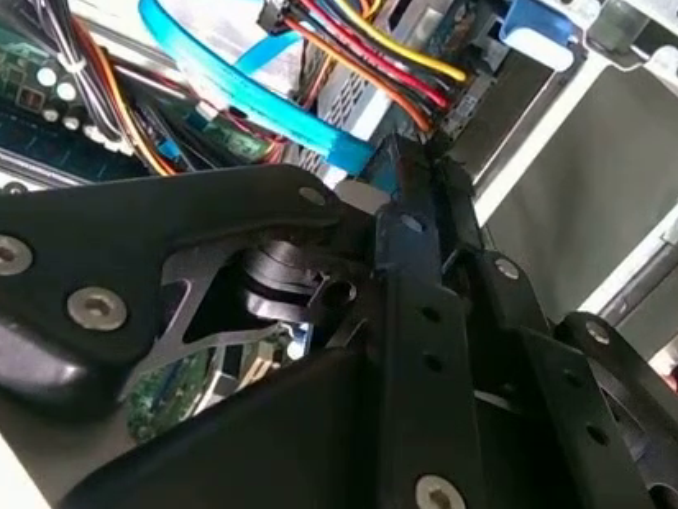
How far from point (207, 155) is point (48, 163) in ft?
0.26

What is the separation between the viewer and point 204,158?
10.13 inches

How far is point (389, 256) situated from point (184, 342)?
0.112ft

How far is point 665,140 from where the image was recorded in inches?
7.66

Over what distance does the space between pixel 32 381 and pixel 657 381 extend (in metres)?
0.10

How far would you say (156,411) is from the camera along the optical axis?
0.41 metres

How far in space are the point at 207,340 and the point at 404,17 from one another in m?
0.11

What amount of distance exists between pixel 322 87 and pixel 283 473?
0.612 feet

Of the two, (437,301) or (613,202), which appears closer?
(437,301)

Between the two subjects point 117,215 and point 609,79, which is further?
point 609,79

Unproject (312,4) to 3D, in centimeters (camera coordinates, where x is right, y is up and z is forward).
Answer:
(-0.6, 5.7, 14.5)

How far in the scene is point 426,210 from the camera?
12.4 cm

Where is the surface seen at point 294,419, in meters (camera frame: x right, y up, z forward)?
(-0.005, -0.019, 0.075)

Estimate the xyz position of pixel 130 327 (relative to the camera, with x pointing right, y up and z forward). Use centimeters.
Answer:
(-2.3, -0.8, 7.3)

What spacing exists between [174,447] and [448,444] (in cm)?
2.9

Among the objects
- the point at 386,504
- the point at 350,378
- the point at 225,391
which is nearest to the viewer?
the point at 386,504

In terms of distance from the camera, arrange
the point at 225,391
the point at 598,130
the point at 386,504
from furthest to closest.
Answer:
1. the point at 225,391
2. the point at 598,130
3. the point at 386,504

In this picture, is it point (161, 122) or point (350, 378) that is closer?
point (350, 378)

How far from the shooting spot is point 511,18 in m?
0.14

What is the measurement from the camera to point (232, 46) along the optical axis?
301 mm

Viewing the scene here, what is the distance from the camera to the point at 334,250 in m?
0.11

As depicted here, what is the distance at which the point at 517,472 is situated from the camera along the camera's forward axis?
82 millimetres

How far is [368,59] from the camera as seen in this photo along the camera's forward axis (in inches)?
5.79
